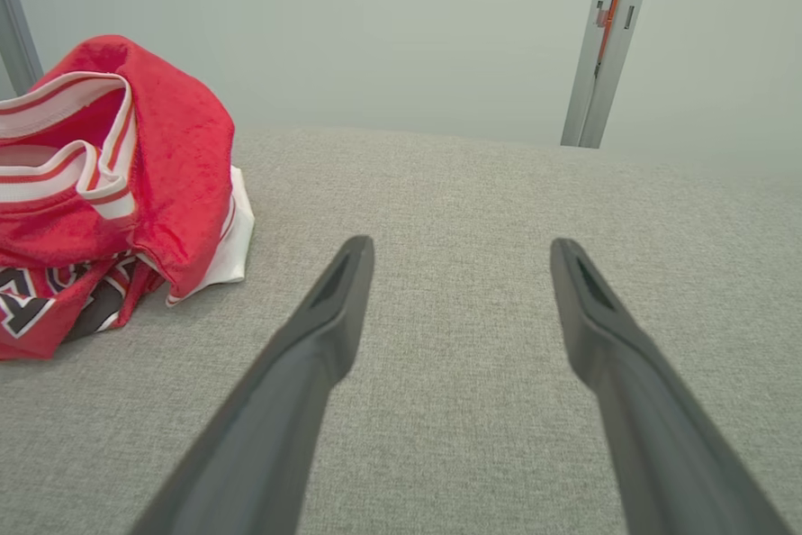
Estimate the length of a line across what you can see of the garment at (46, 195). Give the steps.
Real size ≈ 13.4 cm
Edges: (8, 101), (101, 329)
Size in the image = √((101 - 8)² + (329 - 101)²) = 246 px
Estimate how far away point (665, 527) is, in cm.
5.4
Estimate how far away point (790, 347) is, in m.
0.26
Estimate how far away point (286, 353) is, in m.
0.07
